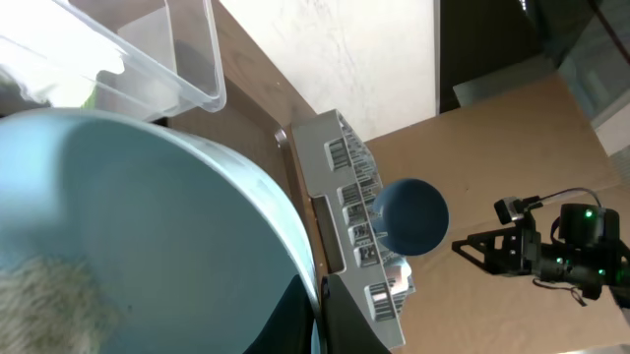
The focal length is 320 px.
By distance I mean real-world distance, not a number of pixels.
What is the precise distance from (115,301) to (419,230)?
2.576ft

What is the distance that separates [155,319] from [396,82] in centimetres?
88.6

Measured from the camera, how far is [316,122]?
0.658m

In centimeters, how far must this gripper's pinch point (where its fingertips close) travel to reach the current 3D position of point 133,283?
8.0

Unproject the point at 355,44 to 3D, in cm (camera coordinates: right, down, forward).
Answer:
(8.6, -29.8, 71.4)

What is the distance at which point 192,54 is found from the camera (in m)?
0.224

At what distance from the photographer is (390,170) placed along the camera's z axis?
117.3 cm

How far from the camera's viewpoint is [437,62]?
864mm

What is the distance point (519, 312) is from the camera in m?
0.959

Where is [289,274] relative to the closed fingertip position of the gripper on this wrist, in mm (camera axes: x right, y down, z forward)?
(-9, 0, 17)

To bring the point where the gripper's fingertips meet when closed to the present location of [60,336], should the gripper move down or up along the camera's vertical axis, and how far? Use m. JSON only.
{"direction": "down", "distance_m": 0.024}

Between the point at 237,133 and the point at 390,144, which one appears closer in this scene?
the point at 237,133

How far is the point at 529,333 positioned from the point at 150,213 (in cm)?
116.4

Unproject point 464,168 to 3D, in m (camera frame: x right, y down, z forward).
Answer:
(0.499, -0.030, 1.084)

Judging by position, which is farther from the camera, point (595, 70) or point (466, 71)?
point (595, 70)

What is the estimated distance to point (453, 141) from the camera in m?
1.113

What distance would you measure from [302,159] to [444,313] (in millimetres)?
748

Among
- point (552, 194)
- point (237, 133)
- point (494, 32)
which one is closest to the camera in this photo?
point (237, 133)

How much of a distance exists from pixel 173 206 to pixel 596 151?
4.041ft

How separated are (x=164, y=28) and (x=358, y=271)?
48.8 cm

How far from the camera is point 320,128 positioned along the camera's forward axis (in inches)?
25.73

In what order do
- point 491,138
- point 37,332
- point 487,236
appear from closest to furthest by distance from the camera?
point 37,332 → point 487,236 → point 491,138

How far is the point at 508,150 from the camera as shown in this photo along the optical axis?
1.045 meters

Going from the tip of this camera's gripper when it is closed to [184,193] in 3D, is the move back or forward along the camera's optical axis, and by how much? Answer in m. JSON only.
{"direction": "forward", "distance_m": 0.024}

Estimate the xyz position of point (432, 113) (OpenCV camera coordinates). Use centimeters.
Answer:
(41.2, -22.9, 114.1)

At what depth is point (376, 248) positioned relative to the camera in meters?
0.583
